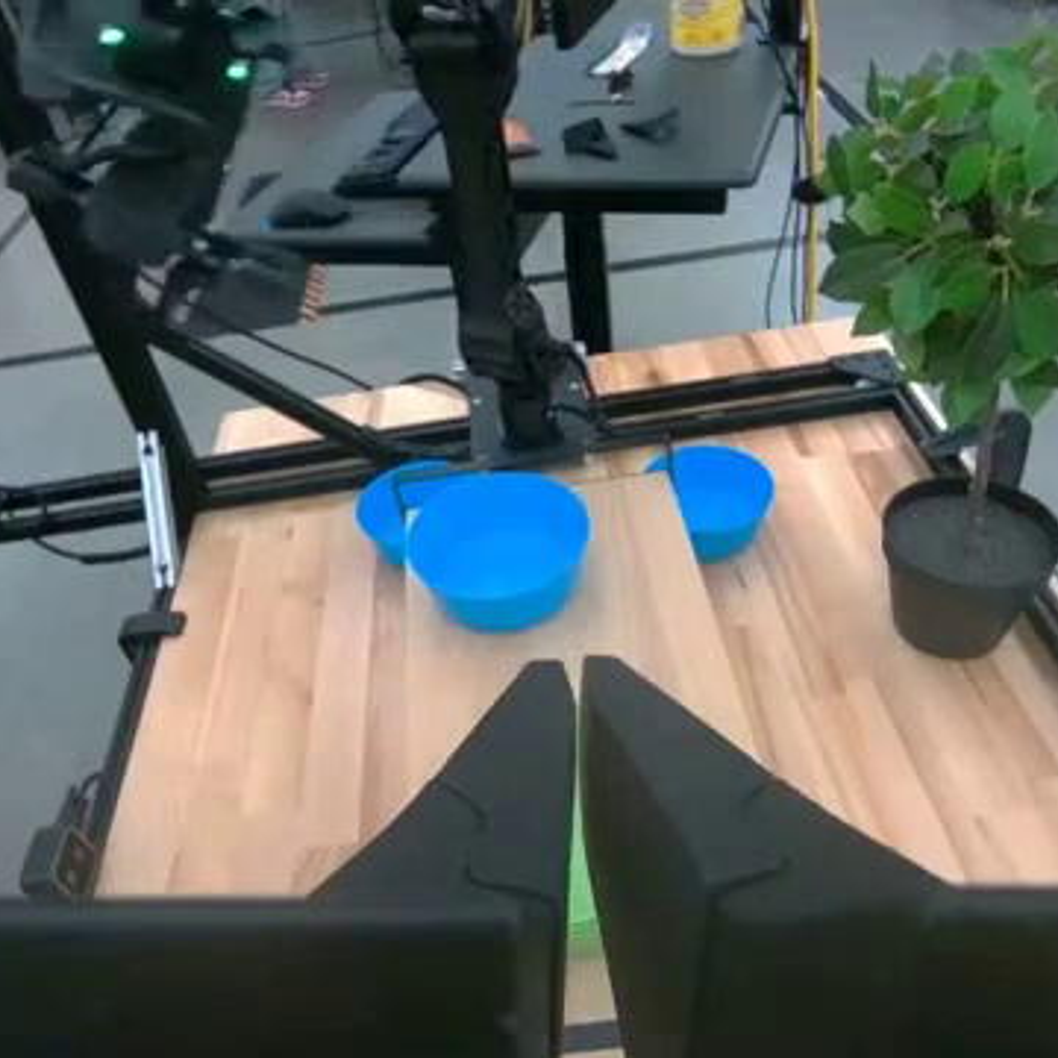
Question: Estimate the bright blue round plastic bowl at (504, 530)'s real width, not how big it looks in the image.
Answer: 111 millimetres

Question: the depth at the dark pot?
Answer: 668 millimetres

